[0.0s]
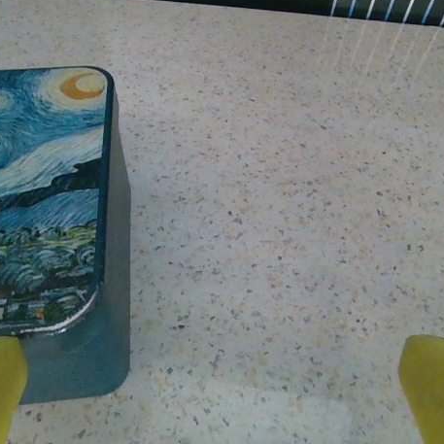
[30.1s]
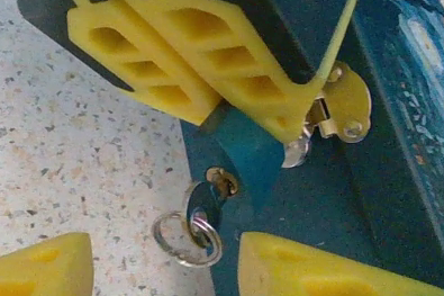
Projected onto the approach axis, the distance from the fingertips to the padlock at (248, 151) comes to 0.7 inches.
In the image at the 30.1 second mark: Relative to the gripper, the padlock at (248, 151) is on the right.
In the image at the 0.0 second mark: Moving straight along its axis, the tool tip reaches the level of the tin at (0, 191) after 1.9 inches.
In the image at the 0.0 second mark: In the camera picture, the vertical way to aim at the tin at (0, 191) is up.
